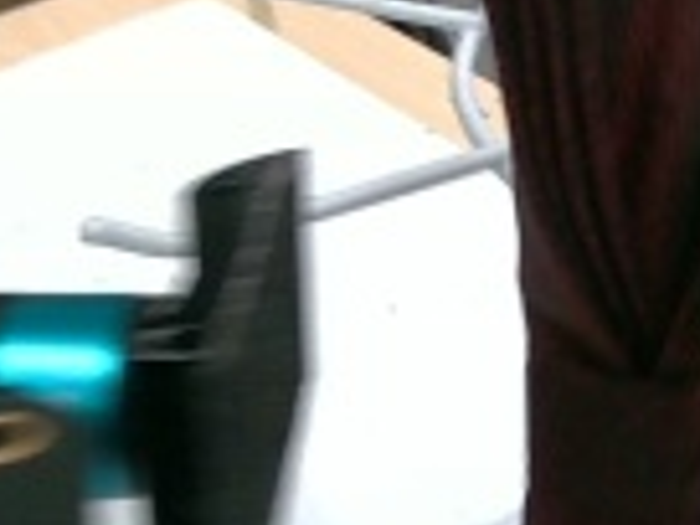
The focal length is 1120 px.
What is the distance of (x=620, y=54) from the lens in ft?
0.309

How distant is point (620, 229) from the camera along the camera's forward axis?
9.9cm

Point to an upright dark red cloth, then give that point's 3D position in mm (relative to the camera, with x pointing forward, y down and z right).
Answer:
(630, 357), at (107, 9, 27)

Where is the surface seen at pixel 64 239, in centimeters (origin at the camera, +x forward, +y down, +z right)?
(47.3, -1.0, -11.8)

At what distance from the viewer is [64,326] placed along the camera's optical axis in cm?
8.6

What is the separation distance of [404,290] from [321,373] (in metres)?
0.052

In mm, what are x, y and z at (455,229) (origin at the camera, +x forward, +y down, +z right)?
(463, -14, 45)

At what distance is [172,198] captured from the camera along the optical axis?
1.615 feet

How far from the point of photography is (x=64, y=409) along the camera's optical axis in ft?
0.249

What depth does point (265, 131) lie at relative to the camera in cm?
52.9

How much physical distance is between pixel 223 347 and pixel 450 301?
0.352m

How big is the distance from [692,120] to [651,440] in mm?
34

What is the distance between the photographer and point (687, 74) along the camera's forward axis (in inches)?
3.74

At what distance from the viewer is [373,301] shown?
1.424ft
